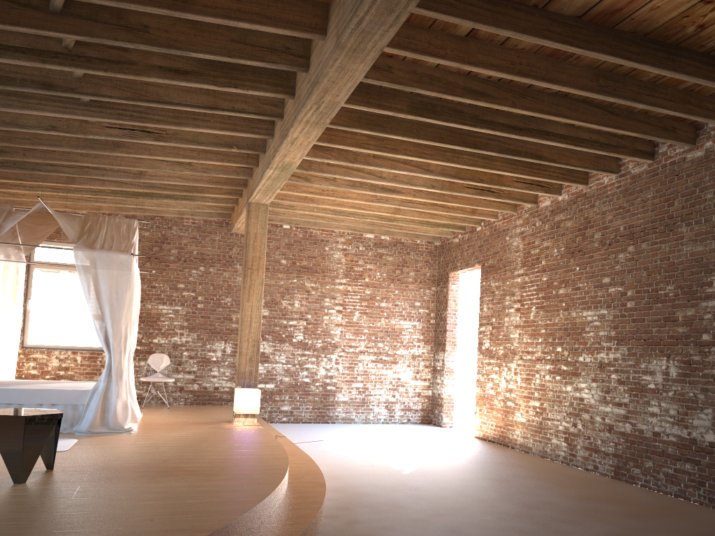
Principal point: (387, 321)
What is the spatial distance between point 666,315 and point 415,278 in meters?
6.26

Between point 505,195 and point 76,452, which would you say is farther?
point 505,195

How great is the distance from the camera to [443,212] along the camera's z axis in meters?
10.0

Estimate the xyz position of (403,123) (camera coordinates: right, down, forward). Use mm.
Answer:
(153, -2134, 6632)

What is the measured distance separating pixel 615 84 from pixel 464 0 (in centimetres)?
188

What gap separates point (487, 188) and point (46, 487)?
22.2ft

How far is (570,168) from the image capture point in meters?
8.06

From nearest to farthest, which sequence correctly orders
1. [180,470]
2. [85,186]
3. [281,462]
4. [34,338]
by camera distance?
[180,470] → [281,462] → [85,186] → [34,338]

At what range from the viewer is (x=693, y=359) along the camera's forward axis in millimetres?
6334

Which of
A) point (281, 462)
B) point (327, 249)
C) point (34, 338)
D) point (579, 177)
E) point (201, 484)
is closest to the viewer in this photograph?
point (201, 484)

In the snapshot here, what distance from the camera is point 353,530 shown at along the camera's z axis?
470 centimetres

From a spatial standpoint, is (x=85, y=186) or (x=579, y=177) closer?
(x=579, y=177)

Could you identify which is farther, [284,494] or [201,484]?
[284,494]

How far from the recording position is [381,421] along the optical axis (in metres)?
12.1

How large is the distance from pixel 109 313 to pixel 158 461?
252cm

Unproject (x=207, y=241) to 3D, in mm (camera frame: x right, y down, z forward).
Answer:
(-3245, -1426, 11055)

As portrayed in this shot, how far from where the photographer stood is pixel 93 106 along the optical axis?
6139mm

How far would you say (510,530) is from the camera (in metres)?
4.92

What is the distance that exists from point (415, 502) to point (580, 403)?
328 cm

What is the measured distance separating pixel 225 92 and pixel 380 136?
1891 mm

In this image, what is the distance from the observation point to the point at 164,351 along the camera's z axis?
35.2ft

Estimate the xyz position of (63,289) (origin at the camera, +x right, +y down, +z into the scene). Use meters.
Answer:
(-5.45, -0.54, 10.33)

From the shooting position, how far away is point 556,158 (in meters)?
7.29
